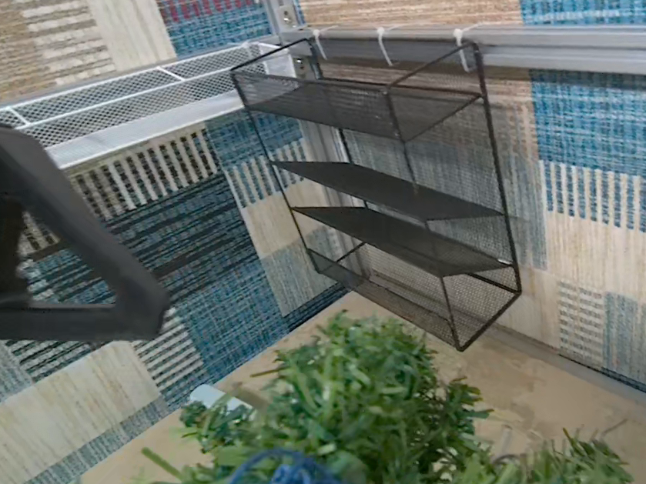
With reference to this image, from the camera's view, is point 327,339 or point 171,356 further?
point 171,356

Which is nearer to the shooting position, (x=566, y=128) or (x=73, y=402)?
(x=566, y=128)

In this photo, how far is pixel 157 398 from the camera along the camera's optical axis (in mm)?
879

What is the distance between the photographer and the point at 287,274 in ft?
3.13

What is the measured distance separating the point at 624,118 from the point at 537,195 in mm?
152

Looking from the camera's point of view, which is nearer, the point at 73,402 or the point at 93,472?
the point at 93,472

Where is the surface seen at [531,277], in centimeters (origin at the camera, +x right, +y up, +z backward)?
(27.7, -4.3, -65.5)

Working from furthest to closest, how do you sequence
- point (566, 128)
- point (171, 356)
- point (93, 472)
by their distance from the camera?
point (171, 356)
point (93, 472)
point (566, 128)

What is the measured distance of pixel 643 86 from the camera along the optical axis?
1.406ft

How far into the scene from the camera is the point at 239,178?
2.872 feet

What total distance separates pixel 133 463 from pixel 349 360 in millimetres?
663

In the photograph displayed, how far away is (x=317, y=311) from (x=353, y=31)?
0.49 meters

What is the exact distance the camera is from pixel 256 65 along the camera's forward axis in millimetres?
782

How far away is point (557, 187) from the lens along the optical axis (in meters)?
0.56

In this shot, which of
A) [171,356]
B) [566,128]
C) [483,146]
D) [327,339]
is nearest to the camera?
[327,339]

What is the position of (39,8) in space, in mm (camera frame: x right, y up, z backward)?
(-298, 241, -722)

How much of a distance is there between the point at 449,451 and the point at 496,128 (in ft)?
1.53

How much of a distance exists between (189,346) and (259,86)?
407mm

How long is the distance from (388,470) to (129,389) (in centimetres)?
72.6

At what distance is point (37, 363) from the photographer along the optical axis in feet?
2.59

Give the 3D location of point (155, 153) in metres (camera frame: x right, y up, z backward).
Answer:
(-0.210, 0.108, -0.809)

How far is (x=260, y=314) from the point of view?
37.06 inches

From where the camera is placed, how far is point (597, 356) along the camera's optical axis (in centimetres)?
60.9
